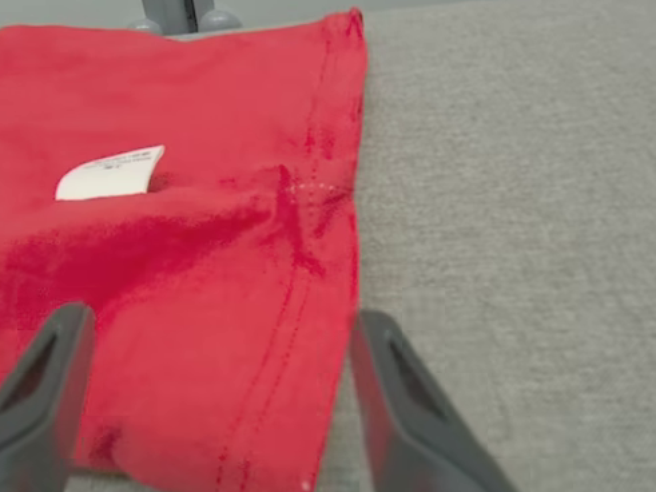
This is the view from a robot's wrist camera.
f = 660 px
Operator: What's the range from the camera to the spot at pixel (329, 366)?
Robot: approx. 0.145 m
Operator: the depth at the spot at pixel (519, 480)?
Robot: approx. 0.133 m
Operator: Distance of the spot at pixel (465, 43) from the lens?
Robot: approx. 0.277 m
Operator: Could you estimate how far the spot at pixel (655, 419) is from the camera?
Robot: approx. 0.144 m
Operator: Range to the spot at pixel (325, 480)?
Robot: approx. 0.134 m
